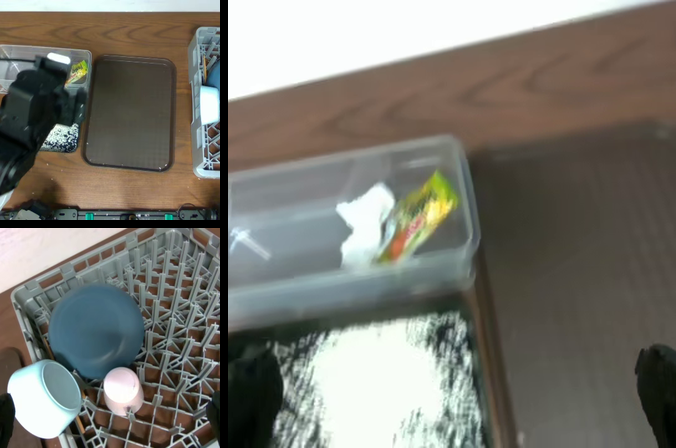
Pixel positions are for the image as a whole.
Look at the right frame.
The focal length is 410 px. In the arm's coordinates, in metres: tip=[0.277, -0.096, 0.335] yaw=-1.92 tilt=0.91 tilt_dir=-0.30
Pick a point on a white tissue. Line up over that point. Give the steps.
White tissue: pixel (364, 224)
Going straight down, the gripper lands at: (473, 408)
Gap right in the image ≈ -0.124 m
Gap up in the image ≈ 0.192 m
Image right, in the arm's axes = (cos(yaw), sin(yaw)) = (cos(-1.92), sin(-1.92)) = (-0.342, -0.940)
Image up, in the arm's axes = (-sin(yaw), cos(yaw)) = (0.940, -0.342)
Move = gap right · image right + gap up · image up = -0.124 · (-0.342, -0.940) + 0.192 · (0.940, -0.342) = (0.223, 0.051) m
New position = tip + move = (0.277, -0.096) + (0.223, 0.051) = (0.500, -0.045) m
Length of the move = √(0.223² + 0.051²) = 0.229 m
Lined up to begin with (within 0.02 m)? 0.229 ≥ 0.02, so no
